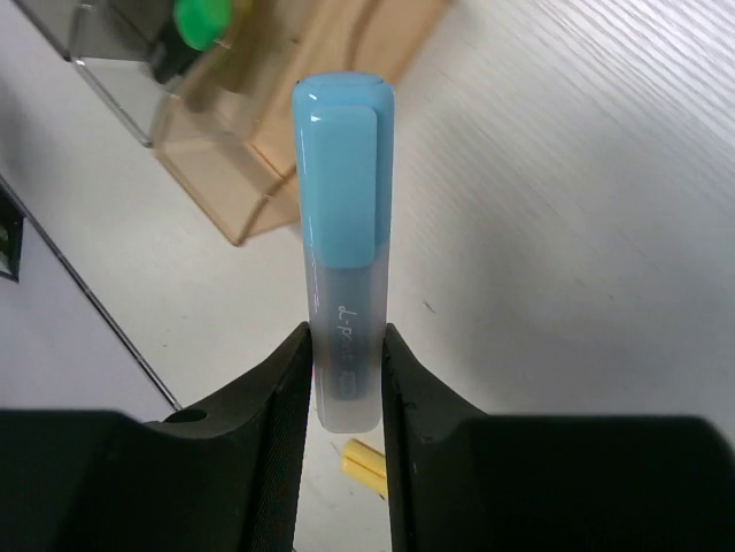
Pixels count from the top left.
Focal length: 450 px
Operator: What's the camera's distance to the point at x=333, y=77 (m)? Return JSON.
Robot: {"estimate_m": 0.098}
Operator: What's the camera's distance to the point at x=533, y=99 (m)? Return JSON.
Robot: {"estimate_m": 0.204}
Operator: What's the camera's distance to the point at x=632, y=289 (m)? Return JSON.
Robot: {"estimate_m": 0.207}
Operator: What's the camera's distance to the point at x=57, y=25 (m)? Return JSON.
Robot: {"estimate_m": 0.270}
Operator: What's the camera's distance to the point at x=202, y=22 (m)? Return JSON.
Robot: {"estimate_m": 0.225}
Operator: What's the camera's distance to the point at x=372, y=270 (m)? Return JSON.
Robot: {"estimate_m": 0.120}
